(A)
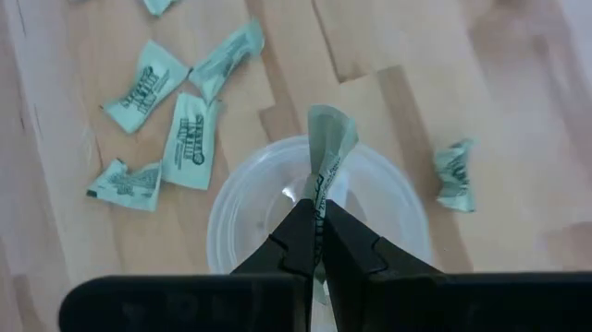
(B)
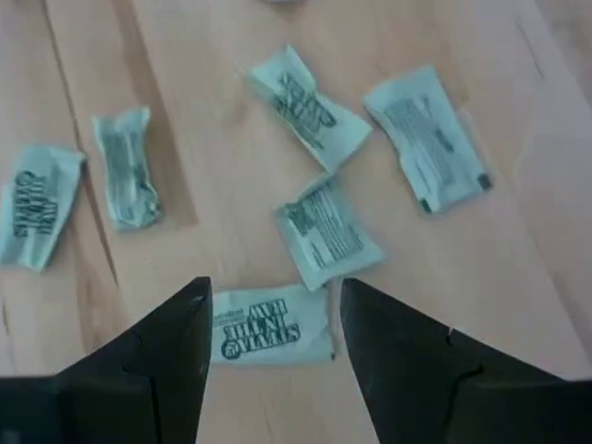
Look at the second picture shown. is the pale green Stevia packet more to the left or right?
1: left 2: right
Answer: 1: left
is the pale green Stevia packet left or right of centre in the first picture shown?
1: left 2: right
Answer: 1: left
